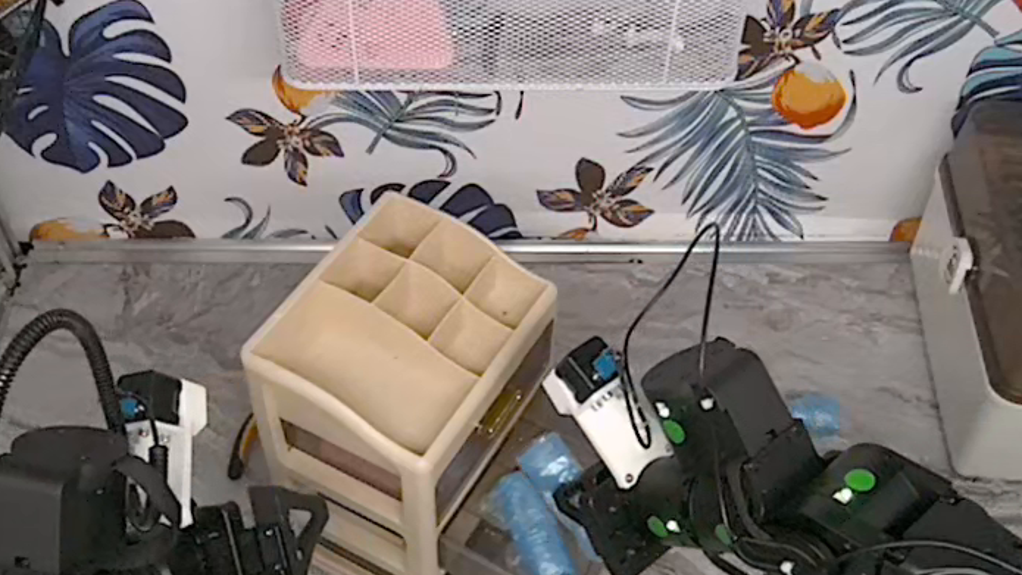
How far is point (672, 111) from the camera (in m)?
1.150
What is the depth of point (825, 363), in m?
1.146
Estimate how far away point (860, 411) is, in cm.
109.9
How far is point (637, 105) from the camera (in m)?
1.143
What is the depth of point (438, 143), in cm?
118.8
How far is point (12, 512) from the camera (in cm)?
52.0
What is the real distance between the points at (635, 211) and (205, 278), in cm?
49.5
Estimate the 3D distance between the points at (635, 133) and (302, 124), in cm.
35.7
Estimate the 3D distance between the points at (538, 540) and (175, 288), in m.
0.553
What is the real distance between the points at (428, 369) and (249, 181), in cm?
51.1
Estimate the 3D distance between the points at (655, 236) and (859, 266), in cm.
23.1
